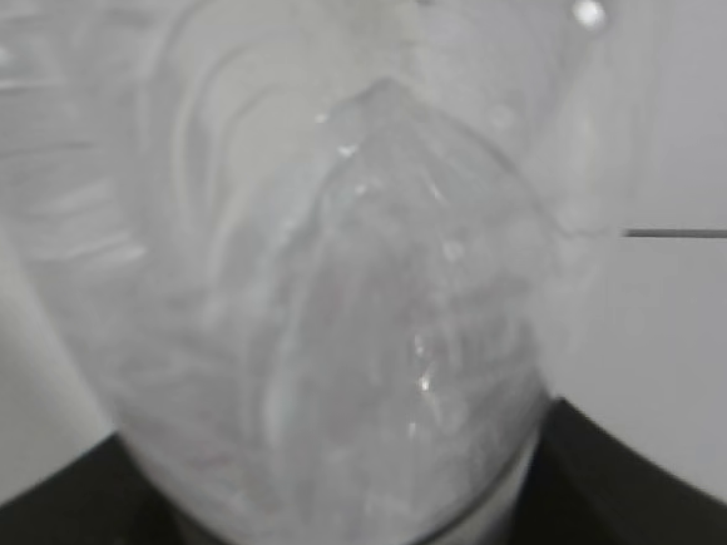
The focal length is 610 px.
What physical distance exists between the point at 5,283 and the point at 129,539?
22.8cm

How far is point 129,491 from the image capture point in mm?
71

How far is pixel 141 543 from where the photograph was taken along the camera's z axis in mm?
61

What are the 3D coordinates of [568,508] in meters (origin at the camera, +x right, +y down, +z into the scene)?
(0.021, 0.025, 0.066)

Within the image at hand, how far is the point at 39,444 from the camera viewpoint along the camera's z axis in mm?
269

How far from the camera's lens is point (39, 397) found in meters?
0.269

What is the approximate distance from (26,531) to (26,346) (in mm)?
227

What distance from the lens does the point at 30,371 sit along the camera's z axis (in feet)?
0.867

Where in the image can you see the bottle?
[331, 340]

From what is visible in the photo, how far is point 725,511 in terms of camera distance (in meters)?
0.066

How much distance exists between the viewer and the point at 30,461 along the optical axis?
26.5 centimetres

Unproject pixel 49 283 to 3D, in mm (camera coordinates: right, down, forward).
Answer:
(-136, 5, 268)

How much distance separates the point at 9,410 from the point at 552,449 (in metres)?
0.244

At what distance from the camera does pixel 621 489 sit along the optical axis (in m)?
0.070
